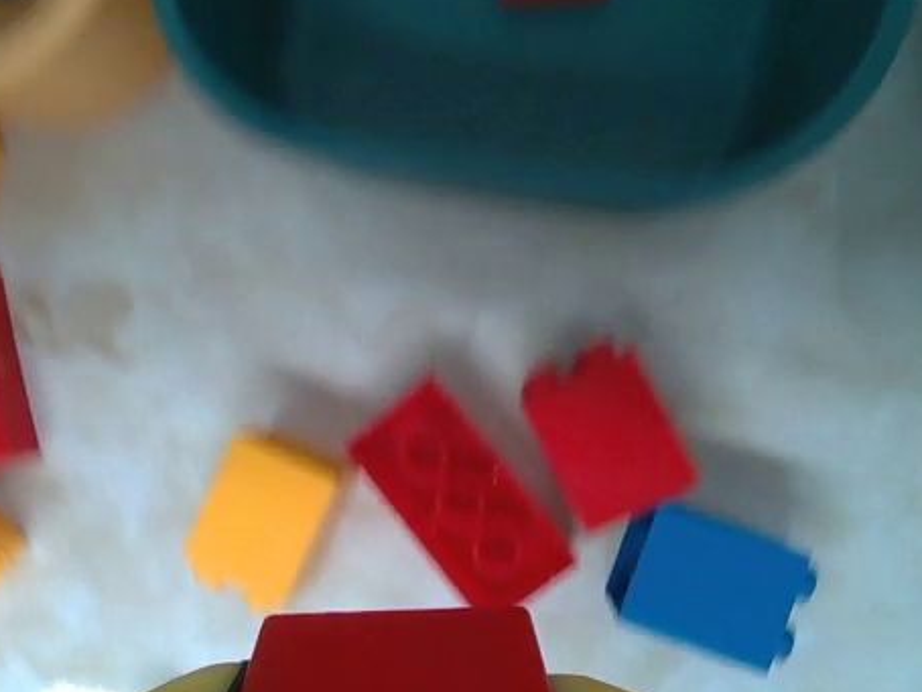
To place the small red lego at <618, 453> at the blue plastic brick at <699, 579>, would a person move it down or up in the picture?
Down
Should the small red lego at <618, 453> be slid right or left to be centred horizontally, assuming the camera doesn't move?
Left
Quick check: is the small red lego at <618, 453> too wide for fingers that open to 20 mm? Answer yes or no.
Yes
